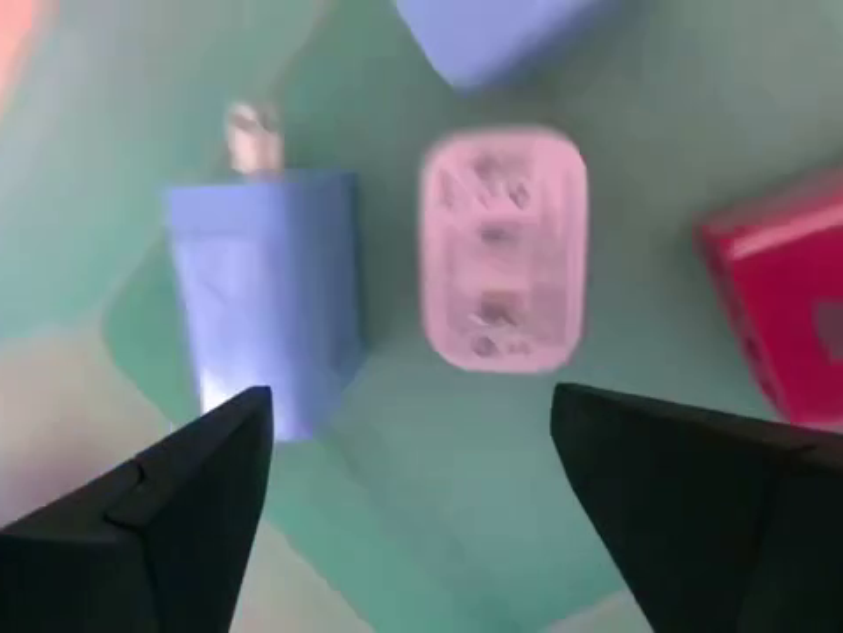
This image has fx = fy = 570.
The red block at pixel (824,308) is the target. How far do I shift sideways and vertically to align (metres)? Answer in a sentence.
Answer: The move is 0.072m to the right and 0.021m up.
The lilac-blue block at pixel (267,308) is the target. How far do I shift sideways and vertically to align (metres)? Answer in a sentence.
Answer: The move is 0.031m to the left and 0.016m up.
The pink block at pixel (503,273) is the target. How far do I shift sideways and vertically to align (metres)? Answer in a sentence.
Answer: The move is 0.013m to the right and 0.028m up.
